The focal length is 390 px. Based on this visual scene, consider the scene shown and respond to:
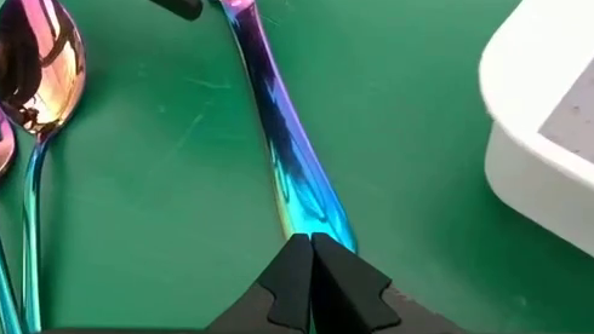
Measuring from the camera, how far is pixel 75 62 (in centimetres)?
15.2

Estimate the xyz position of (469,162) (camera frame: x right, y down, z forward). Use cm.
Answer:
(5.2, -0.1, 12.1)

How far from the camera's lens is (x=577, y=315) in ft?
0.329

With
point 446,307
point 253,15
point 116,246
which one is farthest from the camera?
point 253,15

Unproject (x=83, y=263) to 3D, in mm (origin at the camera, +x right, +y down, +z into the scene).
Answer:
(-72, 32, 126)

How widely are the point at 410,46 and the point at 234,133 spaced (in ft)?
0.229

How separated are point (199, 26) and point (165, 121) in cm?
4.7

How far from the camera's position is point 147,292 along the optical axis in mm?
118

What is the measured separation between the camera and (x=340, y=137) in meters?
0.132

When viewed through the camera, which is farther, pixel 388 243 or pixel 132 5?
pixel 132 5

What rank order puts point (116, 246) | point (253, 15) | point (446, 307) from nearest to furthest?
point (446, 307) < point (116, 246) < point (253, 15)

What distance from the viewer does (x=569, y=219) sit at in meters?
0.100

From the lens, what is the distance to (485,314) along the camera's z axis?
10.3 cm

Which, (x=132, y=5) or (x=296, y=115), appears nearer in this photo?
(x=296, y=115)

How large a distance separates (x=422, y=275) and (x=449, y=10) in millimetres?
97

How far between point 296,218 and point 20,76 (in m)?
0.126

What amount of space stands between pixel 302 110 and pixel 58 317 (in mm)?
105

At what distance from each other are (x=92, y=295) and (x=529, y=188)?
0.130m

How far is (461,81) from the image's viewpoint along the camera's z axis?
13.3 cm

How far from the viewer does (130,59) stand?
0.163 meters

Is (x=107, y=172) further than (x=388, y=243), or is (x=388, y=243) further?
(x=107, y=172)

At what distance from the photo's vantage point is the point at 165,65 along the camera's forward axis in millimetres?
158

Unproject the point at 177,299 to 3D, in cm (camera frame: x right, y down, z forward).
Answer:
(-3.6, 4.0, 11.6)
